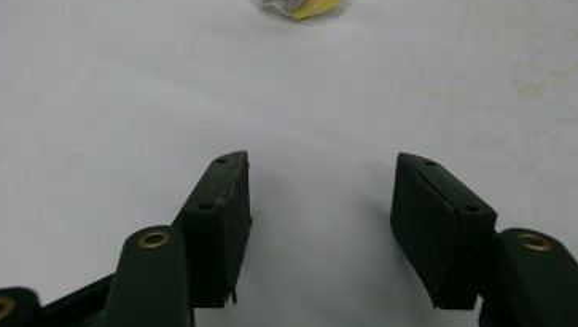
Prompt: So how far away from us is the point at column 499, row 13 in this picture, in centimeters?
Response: ~16.5 centimeters

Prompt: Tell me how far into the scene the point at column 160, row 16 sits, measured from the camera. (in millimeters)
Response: ~161 millimeters

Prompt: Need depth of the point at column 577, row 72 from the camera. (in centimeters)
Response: ~14.5 centimeters

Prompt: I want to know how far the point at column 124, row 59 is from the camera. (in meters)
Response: ~0.146 meters

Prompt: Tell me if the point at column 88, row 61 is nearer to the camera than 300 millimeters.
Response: Yes

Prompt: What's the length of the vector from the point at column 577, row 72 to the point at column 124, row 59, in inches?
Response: ~7.5 inches

